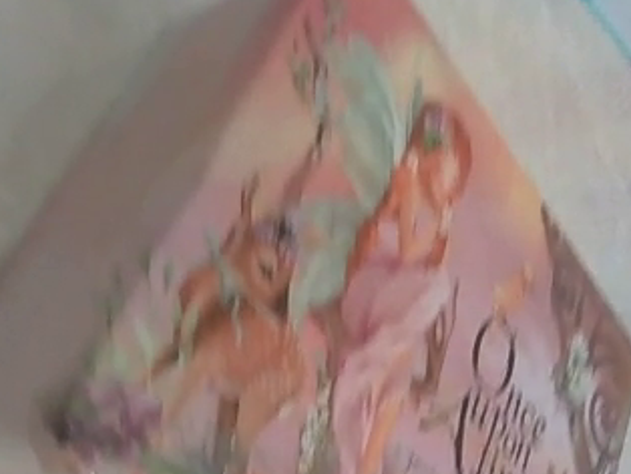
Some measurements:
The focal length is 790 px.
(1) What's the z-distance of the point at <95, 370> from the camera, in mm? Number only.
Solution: 158
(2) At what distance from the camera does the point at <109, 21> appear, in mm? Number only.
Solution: 274
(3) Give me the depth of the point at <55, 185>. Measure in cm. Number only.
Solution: 25.1
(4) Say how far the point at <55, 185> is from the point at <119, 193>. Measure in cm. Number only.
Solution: 5.6
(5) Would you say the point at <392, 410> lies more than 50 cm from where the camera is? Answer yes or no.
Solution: No
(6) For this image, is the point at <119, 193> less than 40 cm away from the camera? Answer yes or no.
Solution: Yes
